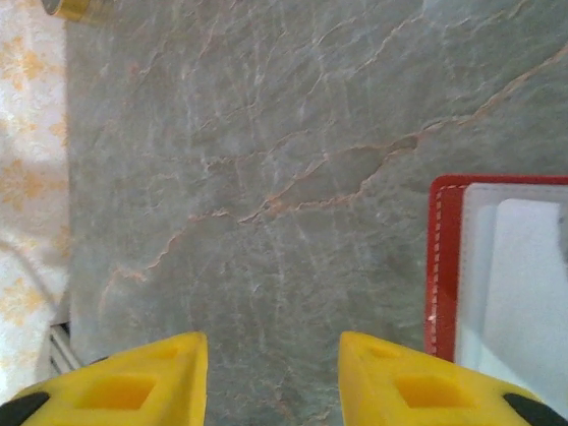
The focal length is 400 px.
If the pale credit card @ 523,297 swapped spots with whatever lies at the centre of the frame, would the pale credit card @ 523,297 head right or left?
Left.
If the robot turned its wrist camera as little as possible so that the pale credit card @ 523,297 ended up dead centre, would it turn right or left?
Right.
